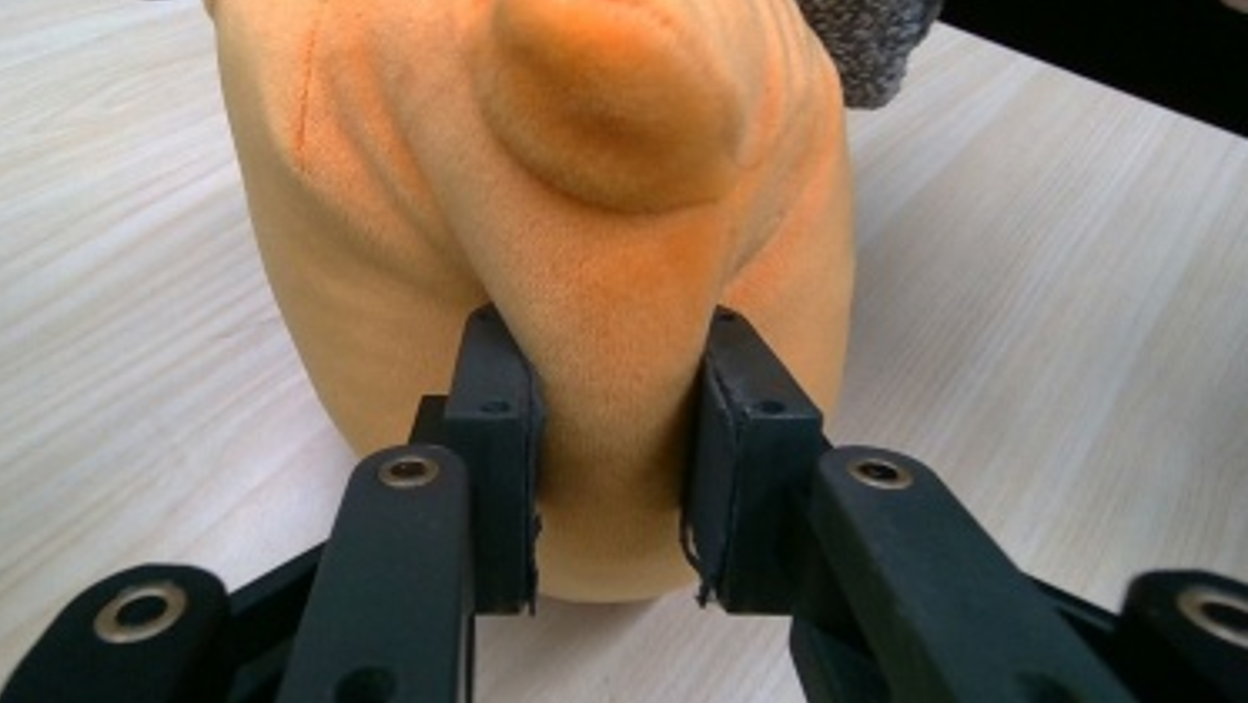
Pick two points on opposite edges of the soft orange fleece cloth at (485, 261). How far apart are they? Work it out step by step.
True span ~ 9.7 cm
Edge pixels: (265, 261), (851, 261)
Span in pixels = 851 - 265 = 586 px
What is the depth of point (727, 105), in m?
0.078
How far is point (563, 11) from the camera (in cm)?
7.2
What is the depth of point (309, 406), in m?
0.191
